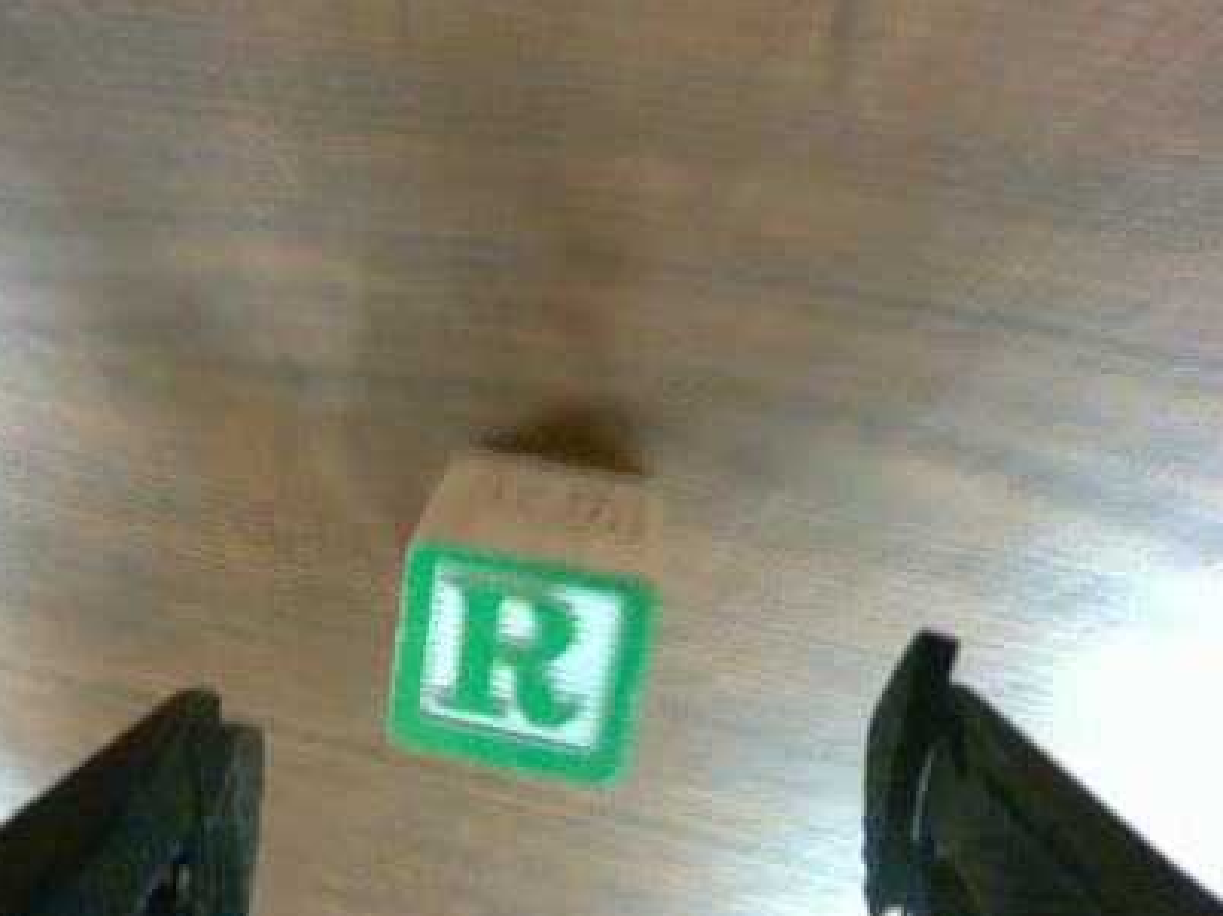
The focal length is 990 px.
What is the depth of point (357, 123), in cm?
13.4
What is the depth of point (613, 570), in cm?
11.9
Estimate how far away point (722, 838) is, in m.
0.162
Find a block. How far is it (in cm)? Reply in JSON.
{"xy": [533, 552], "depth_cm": 12.1}
